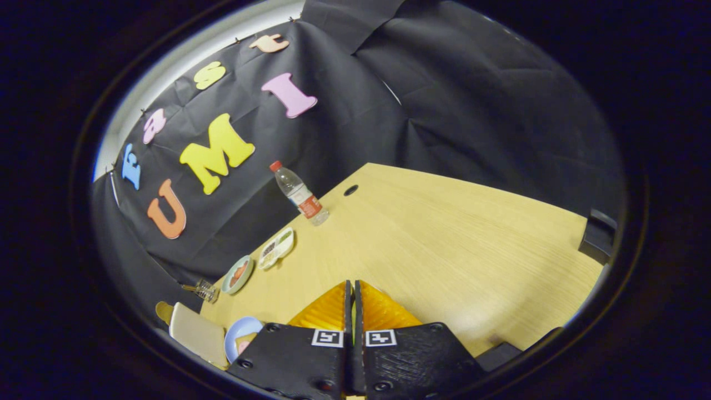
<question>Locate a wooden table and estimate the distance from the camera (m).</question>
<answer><444, 244>, 0.23 metres</answer>
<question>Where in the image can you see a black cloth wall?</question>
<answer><444, 100></answer>
